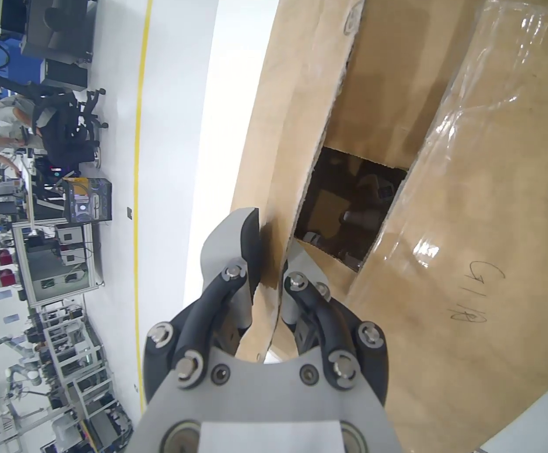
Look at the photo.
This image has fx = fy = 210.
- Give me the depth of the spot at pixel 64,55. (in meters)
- I'd say 2.050 meters.
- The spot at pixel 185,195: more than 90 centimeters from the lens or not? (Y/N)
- Y
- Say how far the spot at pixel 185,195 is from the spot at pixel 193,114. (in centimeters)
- Around 55.4 centimeters.
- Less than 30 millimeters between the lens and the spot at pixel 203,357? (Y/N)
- N
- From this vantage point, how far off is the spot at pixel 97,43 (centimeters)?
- Roughly 206.4 centimeters from the viewpoint.
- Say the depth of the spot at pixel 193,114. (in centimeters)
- 134.6 centimeters or so.
